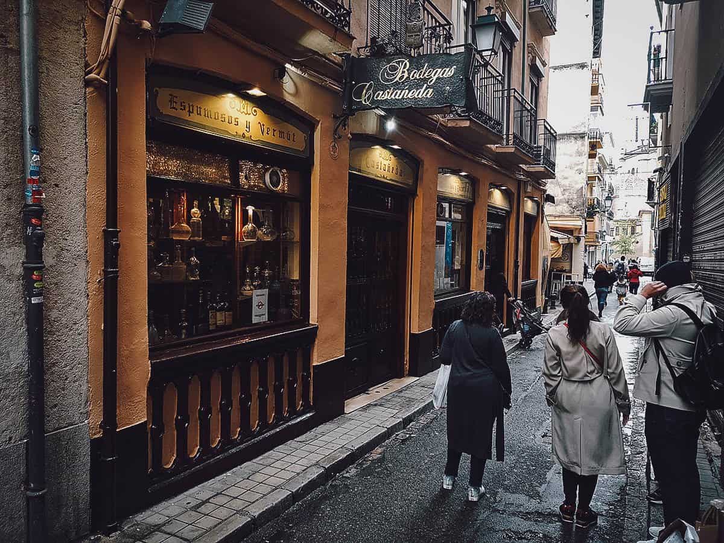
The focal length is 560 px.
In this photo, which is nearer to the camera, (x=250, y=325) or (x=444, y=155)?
(x=250, y=325)

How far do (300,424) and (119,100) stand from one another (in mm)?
3984

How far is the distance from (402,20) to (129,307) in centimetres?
662

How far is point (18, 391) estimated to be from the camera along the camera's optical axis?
368cm

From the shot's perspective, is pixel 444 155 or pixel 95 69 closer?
pixel 95 69

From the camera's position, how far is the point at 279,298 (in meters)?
6.62

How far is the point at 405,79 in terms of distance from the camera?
6.30m

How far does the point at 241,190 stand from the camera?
5.86 metres

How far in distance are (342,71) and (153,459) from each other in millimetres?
4819

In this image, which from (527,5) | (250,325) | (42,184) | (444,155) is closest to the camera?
(42,184)

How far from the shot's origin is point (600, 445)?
175 inches

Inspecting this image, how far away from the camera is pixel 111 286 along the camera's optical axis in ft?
13.6

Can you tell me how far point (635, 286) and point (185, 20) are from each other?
24.1m

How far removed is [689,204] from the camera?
10008 mm

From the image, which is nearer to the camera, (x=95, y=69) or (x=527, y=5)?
(x=95, y=69)

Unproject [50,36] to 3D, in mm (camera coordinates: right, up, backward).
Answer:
(-2114, 1597, -3791)

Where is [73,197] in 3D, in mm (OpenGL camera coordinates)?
(-2046, 525, -3961)

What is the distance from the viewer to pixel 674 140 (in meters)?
12.0

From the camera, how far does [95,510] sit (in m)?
4.17

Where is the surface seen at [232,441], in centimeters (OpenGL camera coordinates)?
(-131, -172, -566)

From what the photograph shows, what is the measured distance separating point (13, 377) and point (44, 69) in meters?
2.06

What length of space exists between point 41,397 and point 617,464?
14.1 feet

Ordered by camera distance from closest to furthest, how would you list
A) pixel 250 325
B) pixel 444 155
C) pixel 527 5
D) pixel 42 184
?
pixel 42 184, pixel 250 325, pixel 444 155, pixel 527 5
